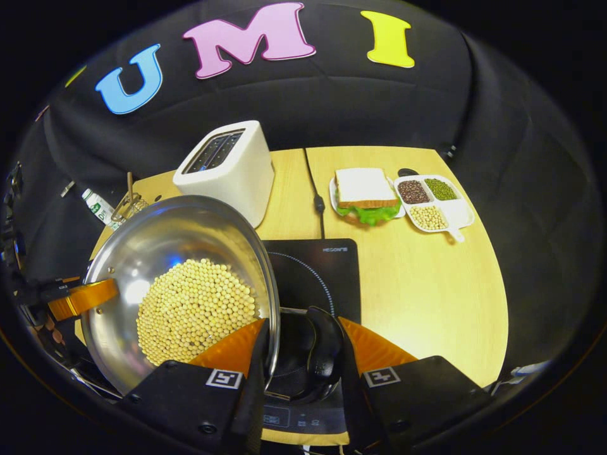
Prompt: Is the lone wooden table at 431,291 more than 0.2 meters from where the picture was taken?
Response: Yes.

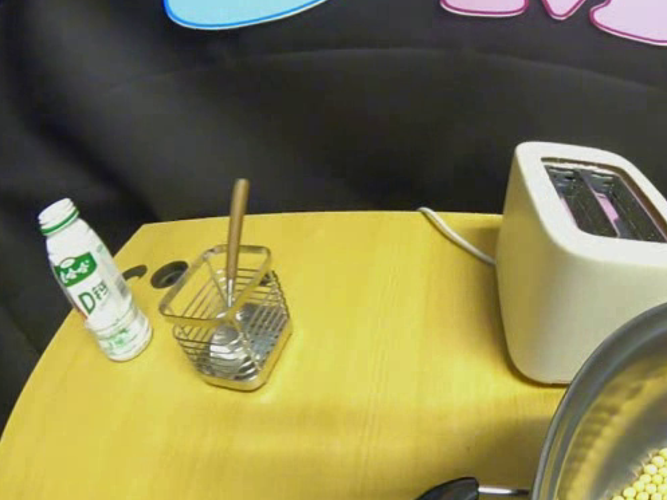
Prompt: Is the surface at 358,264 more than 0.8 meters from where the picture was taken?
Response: No.

